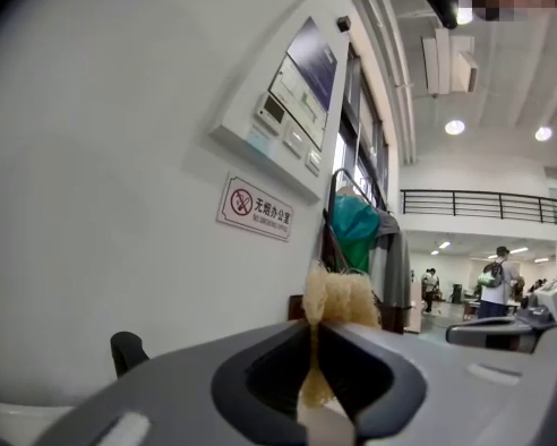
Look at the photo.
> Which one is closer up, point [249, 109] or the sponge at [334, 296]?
the sponge at [334, 296]
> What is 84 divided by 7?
84 divided by 7 is 12.
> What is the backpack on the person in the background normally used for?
Carrying belongings
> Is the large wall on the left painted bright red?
No, it's white or grey.
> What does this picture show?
A dark gripper holds a pale yellow, spongy-looking object over a grey surface in a high-ceilinged room with a sign on the wall, hanging clothes and people in the background.
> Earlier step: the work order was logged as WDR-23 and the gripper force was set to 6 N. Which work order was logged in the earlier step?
WDR-23
